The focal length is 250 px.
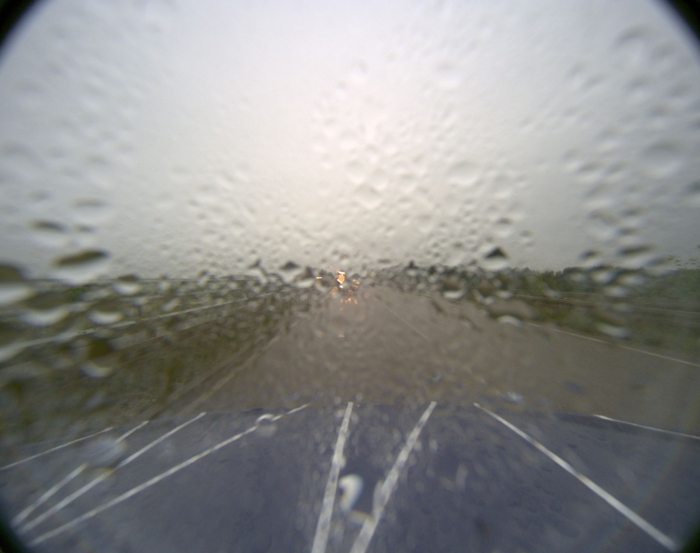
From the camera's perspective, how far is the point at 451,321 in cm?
892

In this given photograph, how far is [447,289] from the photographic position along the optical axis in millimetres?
17220

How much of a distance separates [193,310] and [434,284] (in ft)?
60.7

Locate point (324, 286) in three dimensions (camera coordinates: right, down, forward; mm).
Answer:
(-3234, 809, 29450)

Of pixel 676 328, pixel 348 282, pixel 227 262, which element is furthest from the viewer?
pixel 348 282

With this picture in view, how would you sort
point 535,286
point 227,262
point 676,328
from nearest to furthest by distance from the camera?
1. point 676,328
2. point 227,262
3. point 535,286

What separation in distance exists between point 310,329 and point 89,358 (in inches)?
214

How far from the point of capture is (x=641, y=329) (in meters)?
6.38

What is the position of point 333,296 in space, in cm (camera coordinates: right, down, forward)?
(-147, 149, 2080)

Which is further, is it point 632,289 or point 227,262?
point 227,262

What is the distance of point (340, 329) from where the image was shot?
7897 mm

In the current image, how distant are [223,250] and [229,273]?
1.28 meters

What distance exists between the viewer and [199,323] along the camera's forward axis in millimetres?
4955

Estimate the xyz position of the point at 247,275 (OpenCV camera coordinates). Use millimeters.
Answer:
(-5845, -207, 13804)

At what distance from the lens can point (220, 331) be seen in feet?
17.6

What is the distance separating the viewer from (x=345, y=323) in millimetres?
8957

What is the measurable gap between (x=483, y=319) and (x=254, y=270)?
38.3ft

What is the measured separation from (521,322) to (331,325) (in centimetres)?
660

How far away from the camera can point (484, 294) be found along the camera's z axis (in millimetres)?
12156

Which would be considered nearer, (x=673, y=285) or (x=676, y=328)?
(x=676, y=328)

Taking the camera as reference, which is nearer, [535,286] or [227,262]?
[227,262]

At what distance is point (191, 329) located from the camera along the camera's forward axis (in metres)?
4.99

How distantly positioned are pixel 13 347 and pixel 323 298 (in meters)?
14.7
